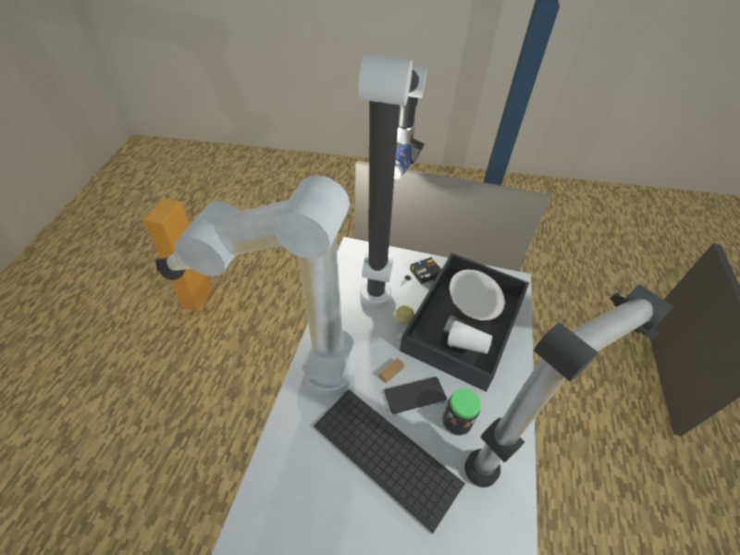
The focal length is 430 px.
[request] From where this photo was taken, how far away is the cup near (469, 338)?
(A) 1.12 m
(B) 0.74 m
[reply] A
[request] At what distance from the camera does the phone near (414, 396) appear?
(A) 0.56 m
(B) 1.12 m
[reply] B
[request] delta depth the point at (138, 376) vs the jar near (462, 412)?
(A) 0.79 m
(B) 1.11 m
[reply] B
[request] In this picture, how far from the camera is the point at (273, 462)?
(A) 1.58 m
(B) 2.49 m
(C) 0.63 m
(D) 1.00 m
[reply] D
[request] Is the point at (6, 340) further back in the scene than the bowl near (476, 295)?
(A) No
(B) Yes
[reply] B
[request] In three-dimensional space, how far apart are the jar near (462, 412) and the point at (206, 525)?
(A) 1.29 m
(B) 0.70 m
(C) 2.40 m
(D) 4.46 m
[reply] A
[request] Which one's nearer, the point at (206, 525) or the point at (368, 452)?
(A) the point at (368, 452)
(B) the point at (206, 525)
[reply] A
